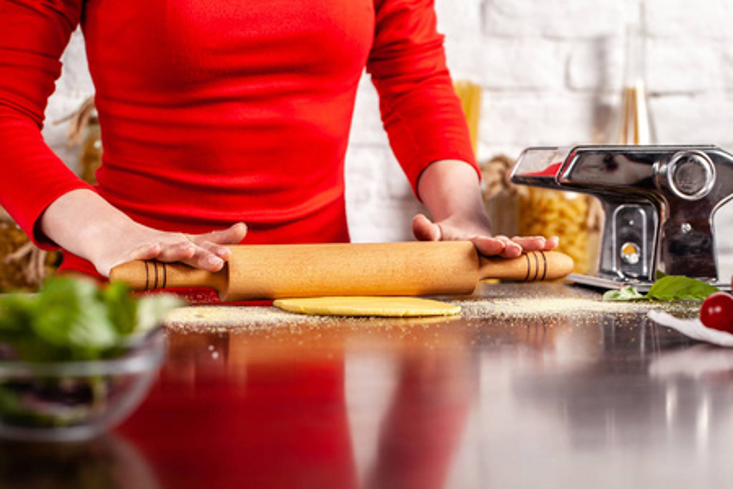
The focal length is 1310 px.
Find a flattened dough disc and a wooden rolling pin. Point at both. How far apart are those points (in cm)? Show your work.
Flattened dough disc: pixel (367, 307), depth ~ 113.9 cm
Wooden rolling pin: pixel (349, 271), depth ~ 122.7 cm
Offset in the image plane ~ 3.4 cm
Depth offset = 122.7 - 113.9 = 8.8 cm
Total distance = sqrt(offset in the image plane**2 + depth offset**2) = sqrt(3.4**2 + 8.8**2) = 9.4 cm
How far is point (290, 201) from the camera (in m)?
1.474
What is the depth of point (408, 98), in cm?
158.0
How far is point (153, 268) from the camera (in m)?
1.172
